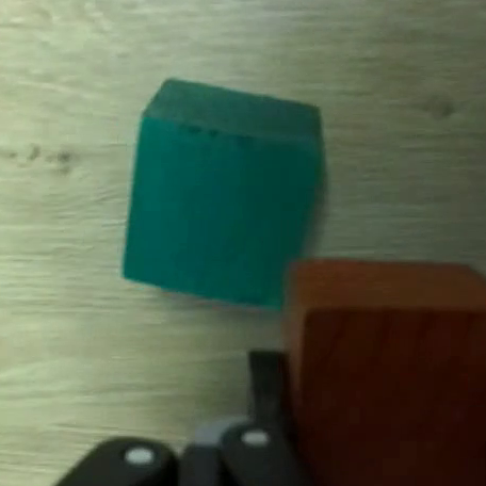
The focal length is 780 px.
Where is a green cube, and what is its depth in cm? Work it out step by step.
Location: (228, 142)
Opposite edges: (134, 177), (312, 211)
Span in pixels = √((312 - 134)² + (211 - 177)²) = 181 px
True span ≈ 5.0 cm
Distance from the camera = focal length × true span / span in pixels = 780 × 5.0 / 181 = 21.5 cm
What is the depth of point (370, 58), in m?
0.25
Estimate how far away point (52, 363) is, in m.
0.31
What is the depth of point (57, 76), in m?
0.26
